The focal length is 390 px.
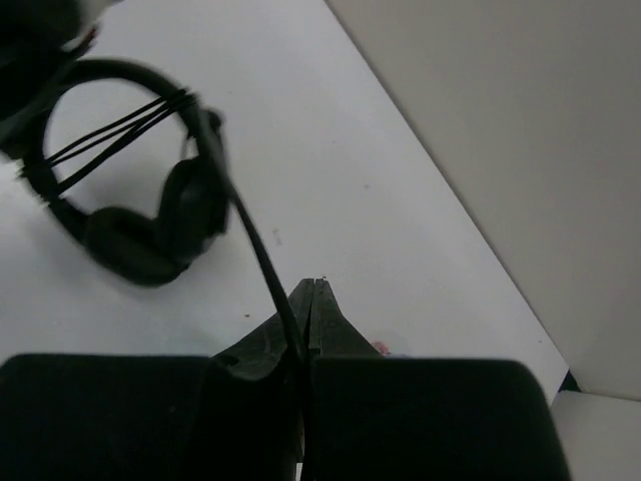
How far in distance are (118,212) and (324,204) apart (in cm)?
28.2

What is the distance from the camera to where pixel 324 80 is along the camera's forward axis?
598 mm

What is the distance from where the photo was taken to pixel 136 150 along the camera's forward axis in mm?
456

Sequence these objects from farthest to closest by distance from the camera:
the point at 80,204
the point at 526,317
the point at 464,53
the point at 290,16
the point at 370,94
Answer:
the point at 526,317 → the point at 370,94 → the point at 290,16 → the point at 464,53 → the point at 80,204

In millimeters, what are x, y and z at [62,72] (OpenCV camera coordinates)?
(-145, -90, 211)

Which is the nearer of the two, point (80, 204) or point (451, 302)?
point (80, 204)

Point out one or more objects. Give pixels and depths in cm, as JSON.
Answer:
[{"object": "pale wall", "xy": [521, 150], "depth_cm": 54.9}]

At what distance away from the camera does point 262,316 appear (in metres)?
0.49

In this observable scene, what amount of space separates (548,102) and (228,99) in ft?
1.34

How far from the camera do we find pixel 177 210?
325 millimetres

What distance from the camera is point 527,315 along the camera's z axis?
72.3cm

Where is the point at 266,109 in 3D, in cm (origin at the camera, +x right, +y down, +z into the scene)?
(-8.7, -17.7, 54.4)

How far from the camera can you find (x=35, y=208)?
402 mm

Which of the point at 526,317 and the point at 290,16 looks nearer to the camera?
the point at 290,16

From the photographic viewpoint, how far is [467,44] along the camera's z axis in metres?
0.51

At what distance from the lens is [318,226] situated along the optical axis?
1.810 feet

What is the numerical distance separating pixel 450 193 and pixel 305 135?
278mm

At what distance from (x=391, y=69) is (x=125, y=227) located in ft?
1.54
